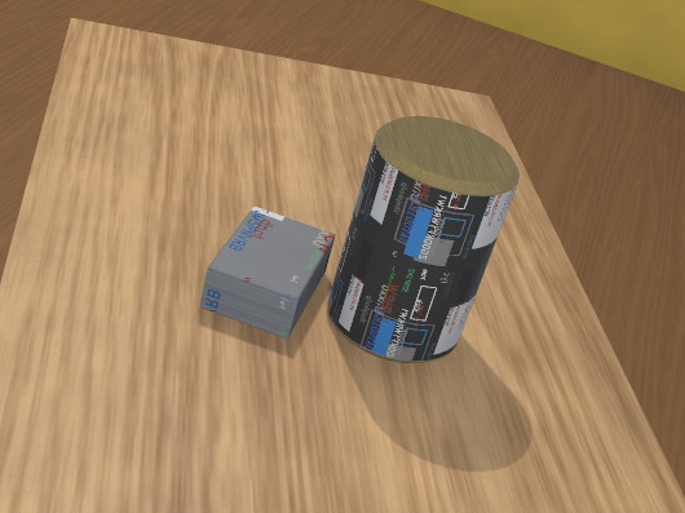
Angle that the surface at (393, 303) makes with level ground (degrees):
90
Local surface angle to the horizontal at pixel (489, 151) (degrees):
0
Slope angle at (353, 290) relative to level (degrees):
90
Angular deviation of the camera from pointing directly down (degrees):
59
